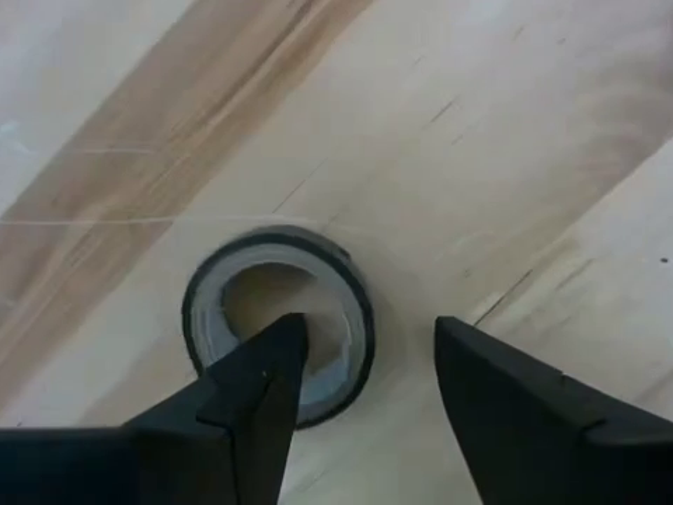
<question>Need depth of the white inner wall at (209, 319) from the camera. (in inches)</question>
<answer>4.2 in</answer>
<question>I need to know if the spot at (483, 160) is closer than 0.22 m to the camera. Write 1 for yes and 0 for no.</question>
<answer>1</answer>
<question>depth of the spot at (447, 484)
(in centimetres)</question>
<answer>11.9 cm</answer>
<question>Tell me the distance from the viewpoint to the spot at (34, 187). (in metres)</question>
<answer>0.104 m</answer>
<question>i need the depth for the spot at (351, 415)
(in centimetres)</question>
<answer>11.5 cm</answer>
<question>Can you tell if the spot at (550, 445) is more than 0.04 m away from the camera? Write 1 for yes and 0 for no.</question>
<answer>1</answer>
